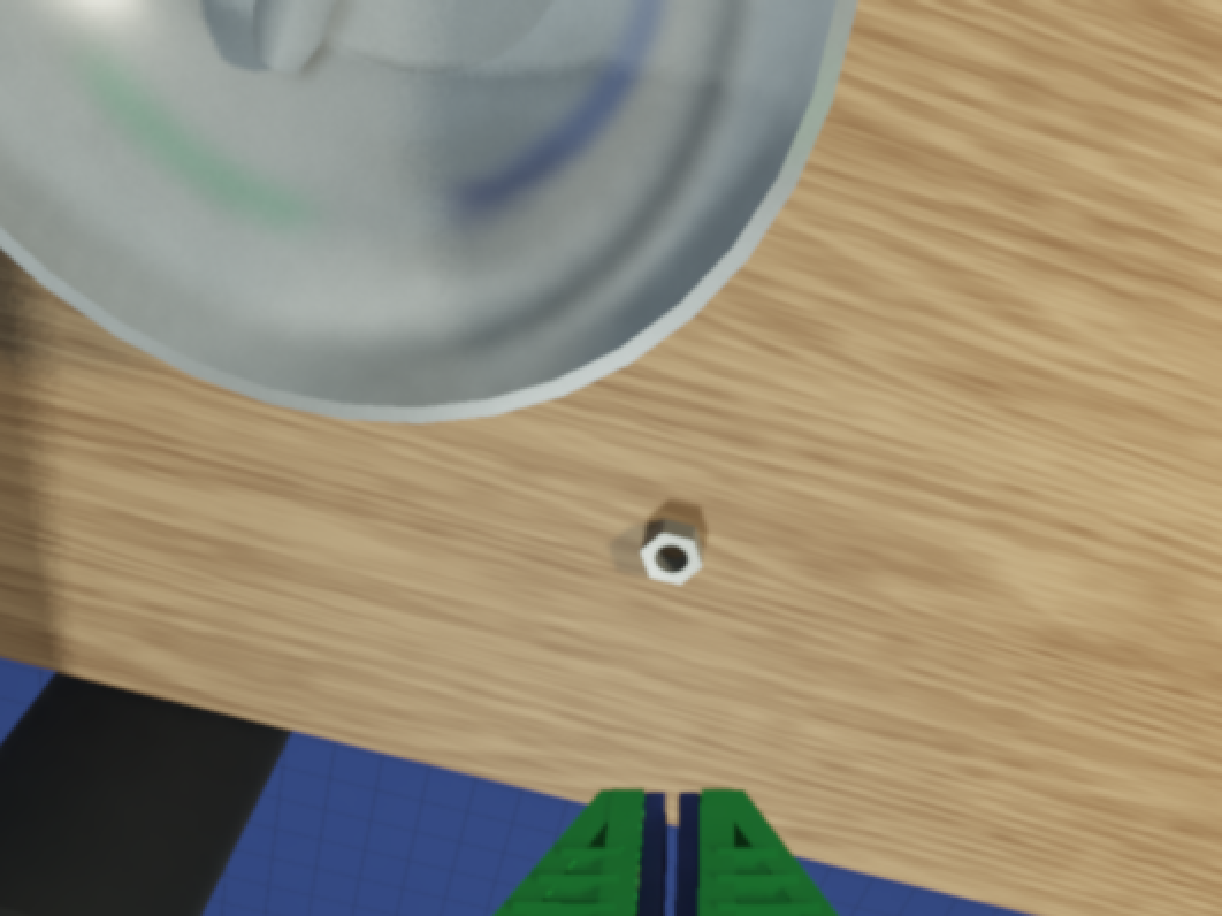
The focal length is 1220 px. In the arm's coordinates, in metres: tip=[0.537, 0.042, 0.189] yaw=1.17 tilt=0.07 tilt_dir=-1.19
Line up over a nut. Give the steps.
Nut: at (673, 565)
Spot straight below the gripper: (737, 208)
Offset right in the image ~ -0.014 m
Offset up in the image ~ -0.084 m
Image right, in the arm's axes = (cos(yaw), sin(yaw)) = (cos(1.17), sin(1.17)) = (0.390, 0.921)
Image up, in the arm's axes = (-sin(yaw), cos(yaw)) = (-0.921, 0.390)
Move = offset right * image right + offset up * image up = -0.014 * (0.390, 0.921) + (-0.084) * (-0.921, 0.390) = (0.072, -0.046) m
New position = tip + move = (0.537, 0.042) + (0.072, -0.046) = (0.609, -0.004) m
Length of the move = sqrt(0.072**2 + (-0.046)**2) = 0.085 m
Already lined up (within 0.02 m)? 0.085 >= 0.02, so no
